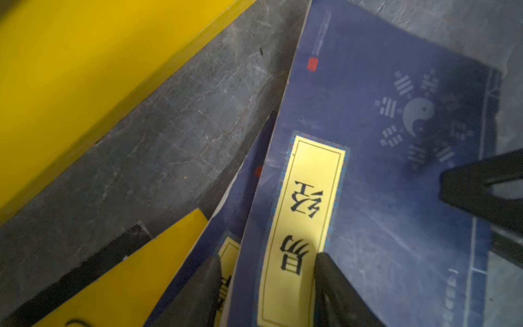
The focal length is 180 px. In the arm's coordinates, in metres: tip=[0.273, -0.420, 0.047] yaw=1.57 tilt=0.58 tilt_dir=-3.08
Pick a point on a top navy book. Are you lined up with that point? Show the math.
Top navy book: pixel (396, 212)
Where the gripper would land: (262, 267)
Gap right in the image ≈ 0.077 m
Gap up in the image ≈ 0.024 m
Image right, in the arm's axes = (cos(yaw), sin(yaw)) = (cos(1.57), sin(1.57)) = (0.001, 1.000)
Image up, in the arm's axes = (-sin(yaw), cos(yaw)) = (-1.000, 0.001)
Move = gap right × image right + gap up × image up = 0.077 × (0.001, 1.000) + 0.024 × (-1.000, 0.001) = (-0.024, 0.077) m
Goal = tip + move = (0.273, -0.420) + (-0.024, 0.077) = (0.249, -0.343) m
Distance to move = √((-0.024)² + 0.077²) = 0.081 m
Lined up (within 0.02 m)? 0.081 ≥ 0.02, so no
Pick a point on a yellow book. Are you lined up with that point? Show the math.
Yellow book: pixel (127, 283)
Where the gripper would land: (262, 267)
Gap right in the image ≈ -0.072 m
Gap up in the image ≈ -0.009 m
Image right, in the arm's axes = (cos(yaw), sin(yaw)) = (cos(1.57), sin(1.57)) = (0.001, 1.000)
Image up, in the arm's axes = (-sin(yaw), cos(yaw)) = (-1.000, 0.001)
Move = gap right × image right + gap up × image up = -0.072 × (0.001, 1.000) + (-0.009) × (-1.000, 0.001) = (0.009, -0.072) m
Goal = tip + move = (0.273, -0.420) + (0.009, -0.072) = (0.282, -0.492) m
Distance to move = √(0.009² + (-0.072)²) = 0.073 m
Lined up (within 0.02 m)? 0.073 ≥ 0.02, so no
